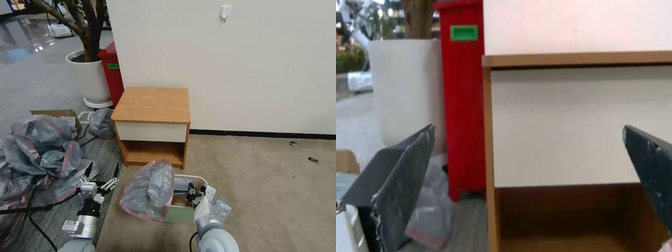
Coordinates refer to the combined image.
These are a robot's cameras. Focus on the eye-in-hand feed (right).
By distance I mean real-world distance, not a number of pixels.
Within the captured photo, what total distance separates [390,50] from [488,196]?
70.7cm

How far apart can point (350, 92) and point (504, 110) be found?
423.0 centimetres

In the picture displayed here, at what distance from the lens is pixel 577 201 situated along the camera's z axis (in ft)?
2.383

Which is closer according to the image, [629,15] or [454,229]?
[629,15]

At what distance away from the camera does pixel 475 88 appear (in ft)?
2.734

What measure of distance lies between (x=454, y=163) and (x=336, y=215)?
0.839m

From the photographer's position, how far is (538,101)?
1.141ft

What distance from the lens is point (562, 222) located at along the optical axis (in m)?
0.679

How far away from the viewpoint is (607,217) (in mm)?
689

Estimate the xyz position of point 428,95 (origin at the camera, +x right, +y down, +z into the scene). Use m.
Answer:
(-0.308, -0.092, 0.927)

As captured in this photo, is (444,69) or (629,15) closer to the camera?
(629,15)

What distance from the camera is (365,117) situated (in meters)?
2.197

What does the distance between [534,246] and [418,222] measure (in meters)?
0.329

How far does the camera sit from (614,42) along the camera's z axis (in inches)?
25.86

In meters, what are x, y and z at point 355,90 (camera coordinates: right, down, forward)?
(-2.392, -0.434, 3.682)

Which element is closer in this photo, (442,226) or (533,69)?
(533,69)

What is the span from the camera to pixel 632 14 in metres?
0.642
